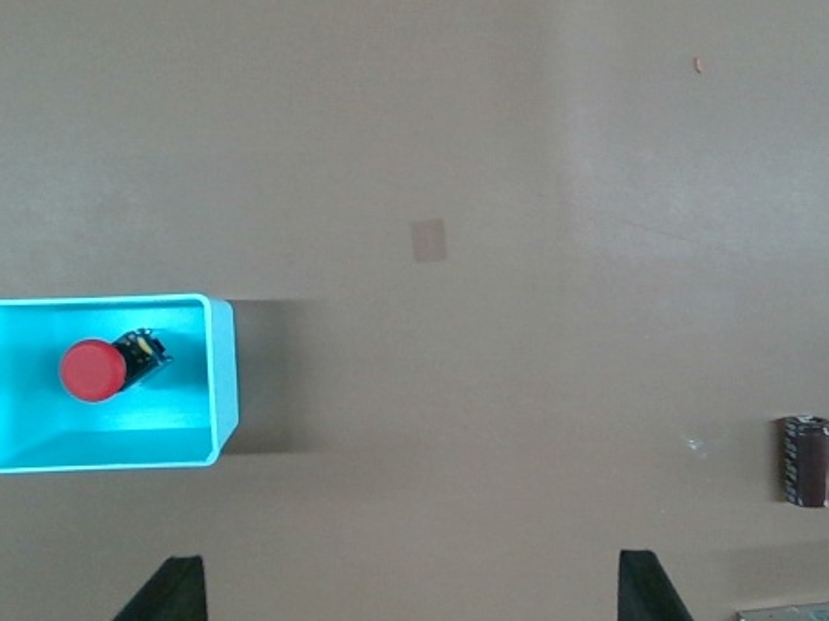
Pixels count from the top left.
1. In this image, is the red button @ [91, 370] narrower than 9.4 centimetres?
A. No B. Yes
B
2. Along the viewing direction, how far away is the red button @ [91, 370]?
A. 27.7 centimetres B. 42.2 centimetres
B
